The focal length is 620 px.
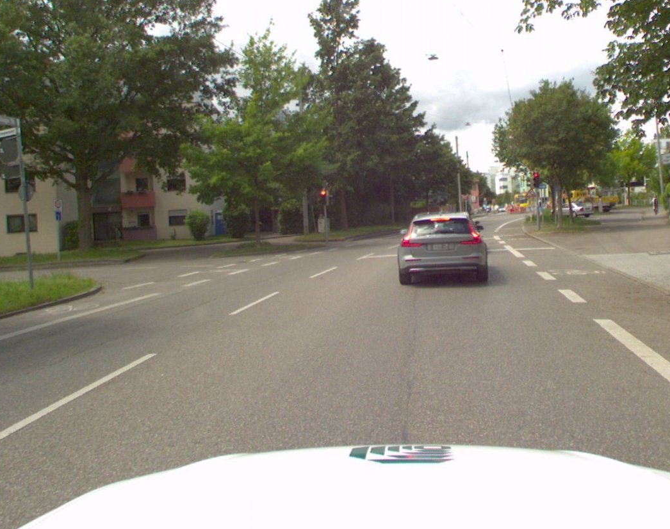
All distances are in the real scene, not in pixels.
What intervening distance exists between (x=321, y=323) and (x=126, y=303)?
6.62 metres

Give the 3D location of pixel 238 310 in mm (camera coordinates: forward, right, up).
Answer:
(11043, -1607, -755)

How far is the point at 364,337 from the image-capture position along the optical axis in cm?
769

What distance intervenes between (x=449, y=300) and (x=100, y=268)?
20.4m

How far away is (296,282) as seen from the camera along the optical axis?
1540 centimetres

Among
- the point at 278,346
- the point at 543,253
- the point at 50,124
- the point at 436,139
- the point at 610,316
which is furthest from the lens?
the point at 436,139

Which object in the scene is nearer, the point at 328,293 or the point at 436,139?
the point at 328,293

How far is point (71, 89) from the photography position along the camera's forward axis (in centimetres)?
3019

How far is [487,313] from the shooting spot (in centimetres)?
910

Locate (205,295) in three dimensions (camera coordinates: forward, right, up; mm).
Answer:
(14383, -2817, -641)

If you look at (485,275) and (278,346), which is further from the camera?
(485,275)

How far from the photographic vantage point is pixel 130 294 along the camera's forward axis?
52.3 feet

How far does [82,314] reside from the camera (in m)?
12.6

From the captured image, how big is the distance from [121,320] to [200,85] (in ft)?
88.9

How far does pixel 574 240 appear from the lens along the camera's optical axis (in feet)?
79.3

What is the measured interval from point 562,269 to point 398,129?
3299 centimetres

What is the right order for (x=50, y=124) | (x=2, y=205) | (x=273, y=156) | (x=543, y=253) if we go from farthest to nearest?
(x=2, y=205) > (x=50, y=124) > (x=273, y=156) > (x=543, y=253)

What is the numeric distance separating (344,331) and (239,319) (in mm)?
2368

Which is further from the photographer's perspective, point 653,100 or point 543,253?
point 543,253

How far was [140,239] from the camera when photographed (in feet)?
162

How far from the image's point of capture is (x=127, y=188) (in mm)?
50144

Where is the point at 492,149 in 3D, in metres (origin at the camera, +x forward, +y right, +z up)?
(48.38, 12.83, 9.16)

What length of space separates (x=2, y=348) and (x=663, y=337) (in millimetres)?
8866
